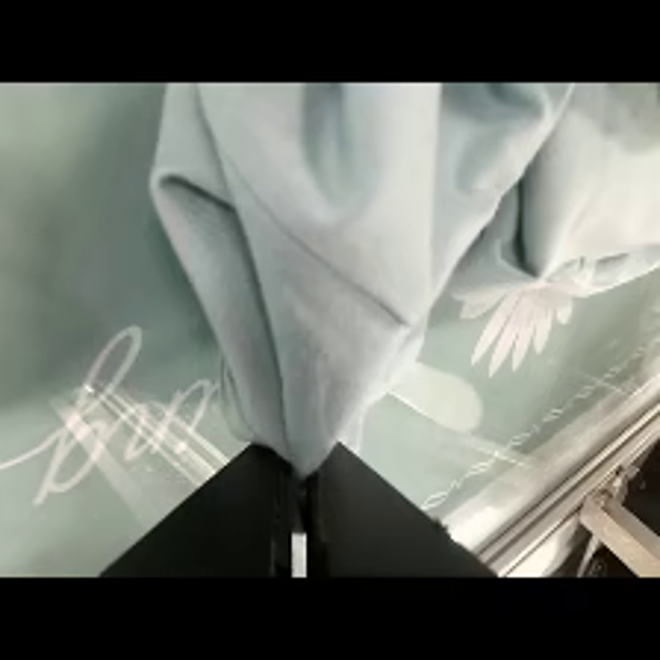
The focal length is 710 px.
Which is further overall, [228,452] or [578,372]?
[578,372]

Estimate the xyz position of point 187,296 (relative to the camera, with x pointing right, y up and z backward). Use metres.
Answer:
(-0.029, 0.011, -0.168)

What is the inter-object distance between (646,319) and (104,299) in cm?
37.1

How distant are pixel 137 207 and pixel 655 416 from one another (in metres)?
0.47

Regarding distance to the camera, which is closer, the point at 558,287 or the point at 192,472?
the point at 192,472

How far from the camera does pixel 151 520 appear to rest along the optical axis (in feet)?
0.63

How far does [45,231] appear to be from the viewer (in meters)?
0.14

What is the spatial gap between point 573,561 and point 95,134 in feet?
1.62

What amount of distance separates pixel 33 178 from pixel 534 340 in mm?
250

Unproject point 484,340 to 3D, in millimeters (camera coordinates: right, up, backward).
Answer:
(72, 0, -289)

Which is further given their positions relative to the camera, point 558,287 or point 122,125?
point 558,287

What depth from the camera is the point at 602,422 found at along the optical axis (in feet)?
1.49

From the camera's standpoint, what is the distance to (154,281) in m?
0.16

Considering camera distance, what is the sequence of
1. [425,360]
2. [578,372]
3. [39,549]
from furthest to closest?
[578,372] > [425,360] > [39,549]

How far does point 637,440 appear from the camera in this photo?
490mm

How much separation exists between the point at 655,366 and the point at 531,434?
169mm

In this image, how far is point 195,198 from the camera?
0.14 m

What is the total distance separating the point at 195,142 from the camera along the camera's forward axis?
0.461 feet

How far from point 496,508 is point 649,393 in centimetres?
19.7

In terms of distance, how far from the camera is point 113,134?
137 millimetres

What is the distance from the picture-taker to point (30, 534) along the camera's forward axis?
6.52 inches

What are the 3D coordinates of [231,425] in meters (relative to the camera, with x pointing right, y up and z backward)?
(-0.021, -0.024, -0.200)

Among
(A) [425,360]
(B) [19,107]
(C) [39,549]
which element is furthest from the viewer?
(A) [425,360]
